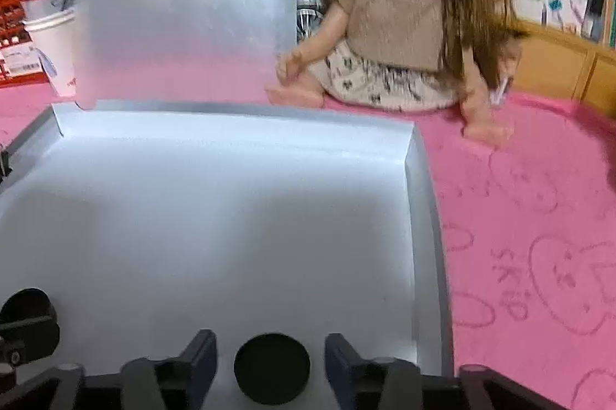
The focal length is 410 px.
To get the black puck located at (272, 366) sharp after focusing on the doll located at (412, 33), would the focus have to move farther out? no
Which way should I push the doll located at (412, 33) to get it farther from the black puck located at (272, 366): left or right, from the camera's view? right
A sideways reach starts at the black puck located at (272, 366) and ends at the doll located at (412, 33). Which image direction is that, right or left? right
